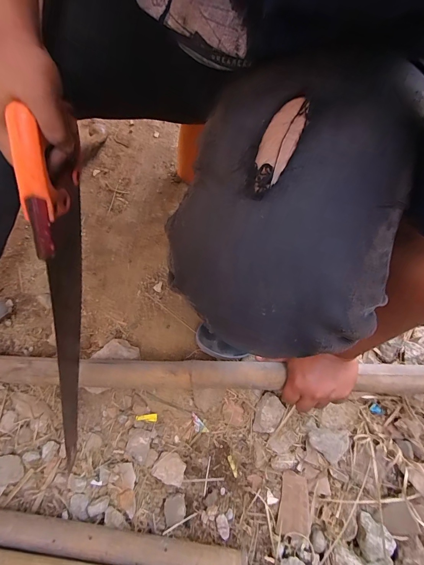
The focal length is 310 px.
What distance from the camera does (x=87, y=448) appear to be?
0.53 meters

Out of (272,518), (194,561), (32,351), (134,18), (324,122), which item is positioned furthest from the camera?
(32,351)

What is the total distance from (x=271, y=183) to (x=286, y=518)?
559mm

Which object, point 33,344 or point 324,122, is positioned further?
point 33,344

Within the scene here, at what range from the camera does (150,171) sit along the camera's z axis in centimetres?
68.2

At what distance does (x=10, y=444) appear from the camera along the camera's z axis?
524 millimetres

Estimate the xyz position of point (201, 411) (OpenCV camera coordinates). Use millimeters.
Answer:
(-18, 234, 553)

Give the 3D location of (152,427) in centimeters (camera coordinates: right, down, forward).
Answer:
(-10.6, 25.6, 54.3)

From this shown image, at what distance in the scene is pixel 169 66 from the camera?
42.8 centimetres

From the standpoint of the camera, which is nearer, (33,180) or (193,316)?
(33,180)

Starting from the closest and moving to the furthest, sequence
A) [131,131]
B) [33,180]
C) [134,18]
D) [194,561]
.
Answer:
[33,180], [134,18], [194,561], [131,131]

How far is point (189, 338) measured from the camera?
0.60 metres

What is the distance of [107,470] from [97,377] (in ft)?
0.56

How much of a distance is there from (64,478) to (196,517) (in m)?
0.23

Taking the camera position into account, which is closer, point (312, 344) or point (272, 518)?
point (312, 344)

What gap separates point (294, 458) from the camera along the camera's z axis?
0.51 meters

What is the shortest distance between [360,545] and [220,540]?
0.22 m

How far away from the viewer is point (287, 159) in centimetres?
17.2

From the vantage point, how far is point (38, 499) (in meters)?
0.51

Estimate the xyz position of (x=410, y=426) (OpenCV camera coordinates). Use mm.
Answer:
(332, 241, 512)

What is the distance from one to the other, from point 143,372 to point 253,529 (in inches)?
12.77

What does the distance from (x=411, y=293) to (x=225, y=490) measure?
468 mm

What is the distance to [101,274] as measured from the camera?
628mm
